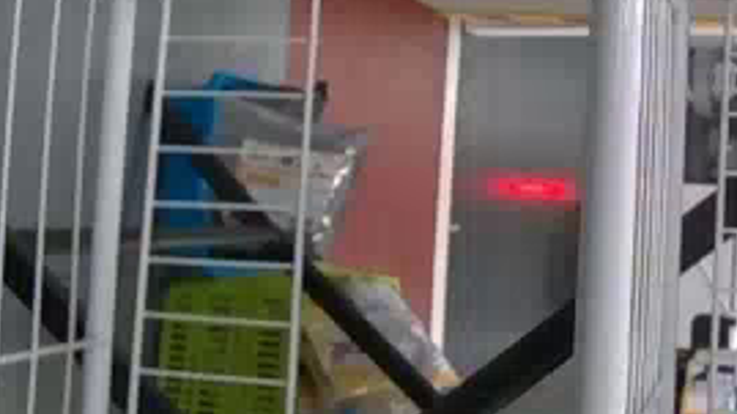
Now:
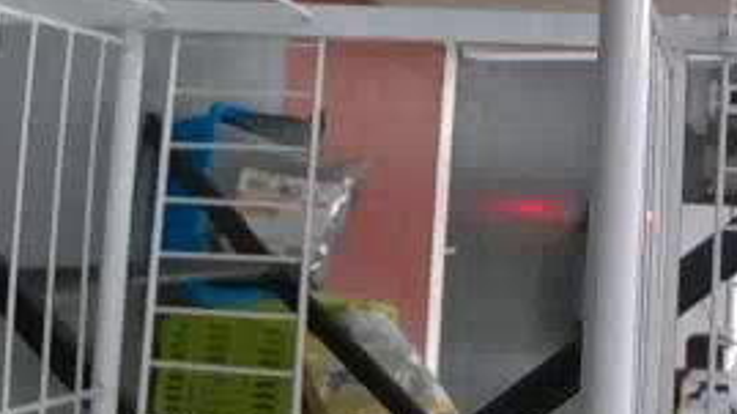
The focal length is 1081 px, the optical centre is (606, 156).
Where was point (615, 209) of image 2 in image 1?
[611, 114]
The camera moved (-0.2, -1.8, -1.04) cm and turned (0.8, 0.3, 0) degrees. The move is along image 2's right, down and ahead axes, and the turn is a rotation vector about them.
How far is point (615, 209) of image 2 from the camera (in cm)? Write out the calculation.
Same point in image 1: (611, 114)
Lens distortion: small
Corrected for the turn = (611, 114) rotated by (-0.8, -0.3, 0) degrees = (605, 129)
Shift in y = 129 - 209 = -80 px
Pixels from centre = 129 - 156 = -27 px
Depth = (focal length * move down - pixels from centre * move ahead) / shift = (1081 * (-1.8) - (-27) * (-1.04)) / (-80) = (-1945.8 - 28.08) / (-80) = -1973.88 / (-80) = 24.7 cm
